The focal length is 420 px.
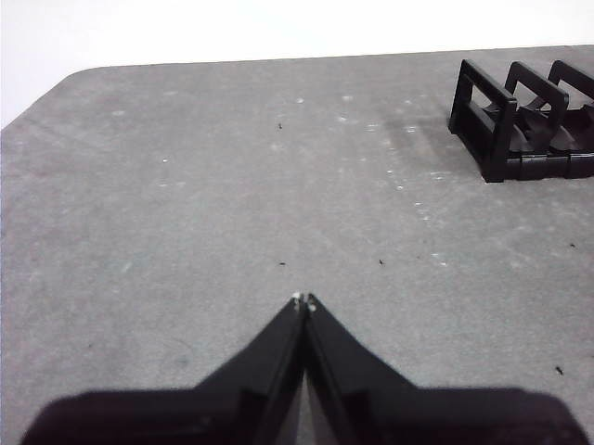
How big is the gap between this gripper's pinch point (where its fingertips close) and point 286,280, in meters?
0.162

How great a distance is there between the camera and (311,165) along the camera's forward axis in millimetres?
421

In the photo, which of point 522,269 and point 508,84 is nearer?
point 522,269

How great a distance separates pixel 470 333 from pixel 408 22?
1.980 feet

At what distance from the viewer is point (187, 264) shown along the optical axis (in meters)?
0.309

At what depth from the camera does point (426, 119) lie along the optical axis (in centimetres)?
50.4

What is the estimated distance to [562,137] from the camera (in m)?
0.397

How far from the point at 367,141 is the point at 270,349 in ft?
1.287

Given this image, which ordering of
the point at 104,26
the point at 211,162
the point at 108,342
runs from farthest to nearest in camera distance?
the point at 104,26
the point at 211,162
the point at 108,342

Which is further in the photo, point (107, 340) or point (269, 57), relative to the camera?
point (269, 57)

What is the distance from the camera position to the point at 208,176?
0.408 metres

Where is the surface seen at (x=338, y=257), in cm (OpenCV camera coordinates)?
(2.6, 2.5, 31.2)

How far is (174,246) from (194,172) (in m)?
0.111

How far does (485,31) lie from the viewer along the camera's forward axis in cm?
72.4

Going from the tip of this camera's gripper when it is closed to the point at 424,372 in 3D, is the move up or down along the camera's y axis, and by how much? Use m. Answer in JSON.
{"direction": "down", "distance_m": 0.056}

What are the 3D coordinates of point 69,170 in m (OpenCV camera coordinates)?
(-0.234, -0.053, 0.423)

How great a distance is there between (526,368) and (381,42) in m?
0.616

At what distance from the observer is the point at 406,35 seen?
712 mm

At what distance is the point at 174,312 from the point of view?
0.895 feet

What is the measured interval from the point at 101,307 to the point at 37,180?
0.673ft

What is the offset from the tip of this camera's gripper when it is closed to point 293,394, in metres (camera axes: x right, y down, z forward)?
(-0.002, 0.017, -0.026)

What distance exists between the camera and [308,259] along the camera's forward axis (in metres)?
0.311

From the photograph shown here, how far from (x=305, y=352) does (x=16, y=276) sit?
280 mm

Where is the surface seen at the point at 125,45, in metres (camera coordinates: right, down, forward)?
(-0.288, -0.287, 0.685)

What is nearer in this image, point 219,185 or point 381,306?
point 381,306

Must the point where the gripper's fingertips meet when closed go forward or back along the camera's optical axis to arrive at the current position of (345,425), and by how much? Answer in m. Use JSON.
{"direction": "back", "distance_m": 0.062}

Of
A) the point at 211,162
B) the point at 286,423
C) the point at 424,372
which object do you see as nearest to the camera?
the point at 286,423
